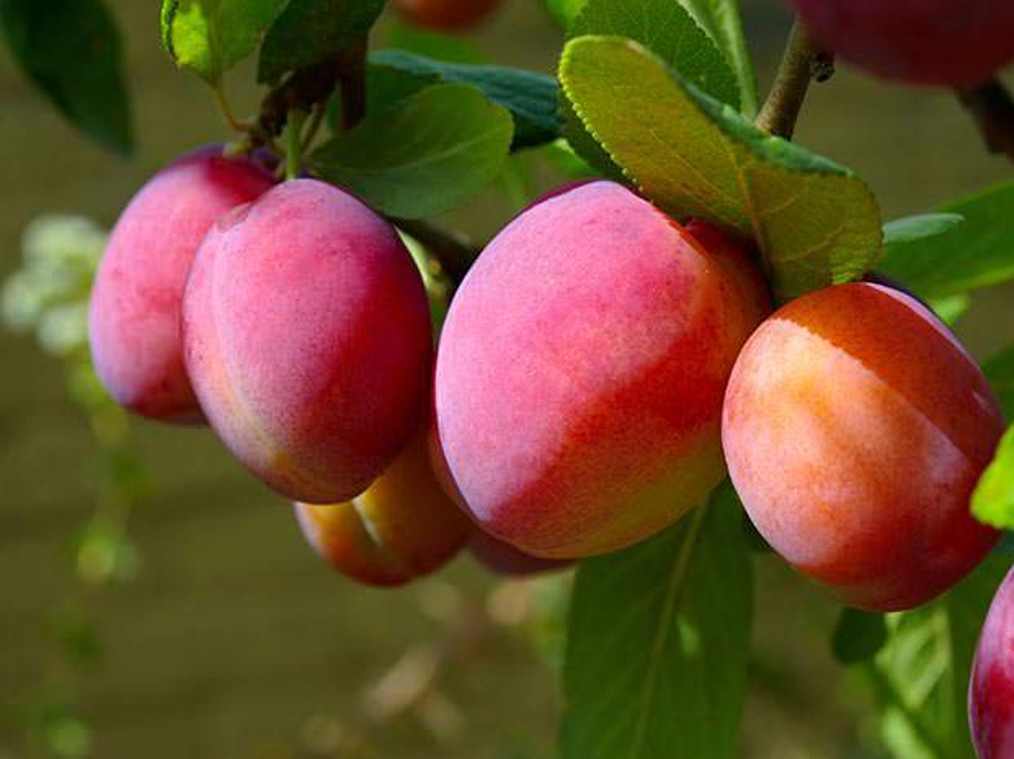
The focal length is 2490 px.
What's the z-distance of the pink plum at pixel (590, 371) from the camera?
~33.1 cm.
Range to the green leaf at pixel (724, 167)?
~33.1 cm.
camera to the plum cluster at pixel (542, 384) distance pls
~33.4 cm.
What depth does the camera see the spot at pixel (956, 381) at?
~32.1 cm.
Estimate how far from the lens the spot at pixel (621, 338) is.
~33.0 cm.
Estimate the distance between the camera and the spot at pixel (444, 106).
~38.7 cm.
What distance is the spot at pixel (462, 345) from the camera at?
~34.4 cm.
